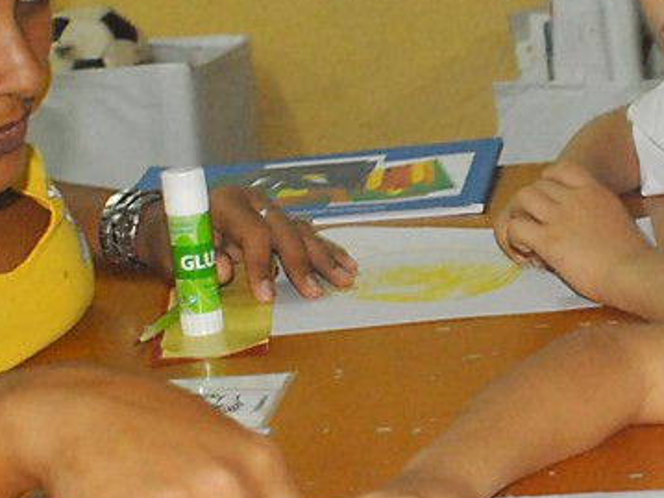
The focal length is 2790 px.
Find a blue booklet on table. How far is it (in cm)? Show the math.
Location: (368, 180)
Edge pixels: (137, 184), (491, 176)
Size in pixels = √((491 − 137)² + (184 − 176)²) = 354 px
Real size ≈ 25.4 cm
Depth = focal length × real size / size in pixels = 2790 × 25.4 / 354 = 200.2 cm
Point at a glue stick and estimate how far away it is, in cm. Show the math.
Location: (193, 250)
Edge pixels: (182, 169), (204, 336)
Size in pixels = √((204 − 182)² + (336 − 169)²) = 168 px
Real size ≈ 10.1 cm
Depth = focal length × real size / size in pixels = 2790 × 10.1 / 168 = 167.7 cm
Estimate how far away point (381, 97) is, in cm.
314.9
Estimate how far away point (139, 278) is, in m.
1.852
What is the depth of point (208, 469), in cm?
127.7
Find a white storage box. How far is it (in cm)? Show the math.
Location: (150, 112)
Edge pixels: (32, 143), (254, 86)
Size in pixels = √((254 − 32)² + (143 − 86)²) = 229 px
Real size ≈ 23.8 cm
Depth = focal length × real size / size in pixels = 2790 × 23.8 / 229 = 290.0 cm
